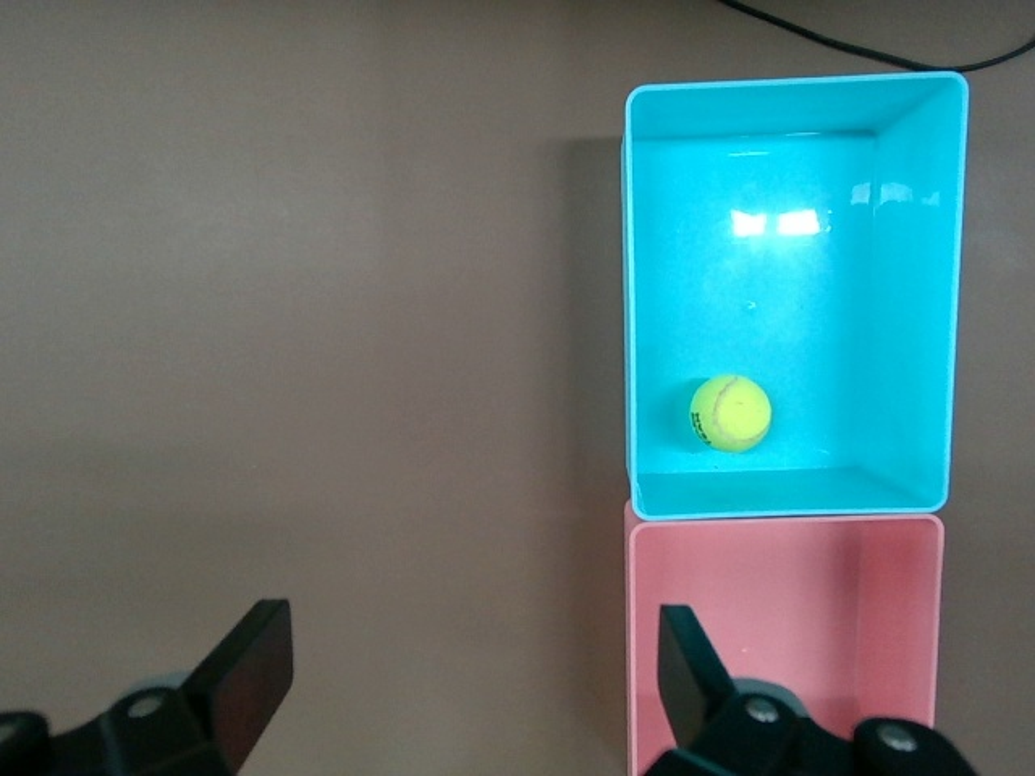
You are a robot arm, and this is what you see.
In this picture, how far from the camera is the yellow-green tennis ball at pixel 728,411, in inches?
20.1
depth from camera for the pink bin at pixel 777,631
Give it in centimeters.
59.5
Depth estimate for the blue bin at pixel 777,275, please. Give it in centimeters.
55.8
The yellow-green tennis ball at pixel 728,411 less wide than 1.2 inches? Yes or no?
No.
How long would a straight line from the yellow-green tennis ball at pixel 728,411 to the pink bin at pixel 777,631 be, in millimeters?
242
